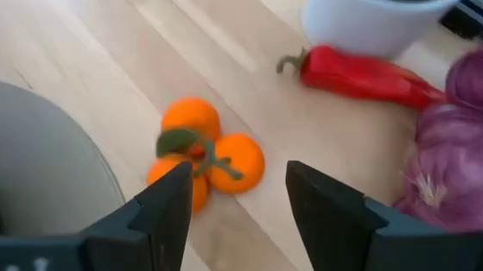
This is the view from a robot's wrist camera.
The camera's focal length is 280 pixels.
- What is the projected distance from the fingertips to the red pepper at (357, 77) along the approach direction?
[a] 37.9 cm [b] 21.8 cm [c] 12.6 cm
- c
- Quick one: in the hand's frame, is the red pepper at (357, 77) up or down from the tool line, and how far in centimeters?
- 1.5 cm up
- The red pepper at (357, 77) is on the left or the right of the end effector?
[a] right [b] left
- a
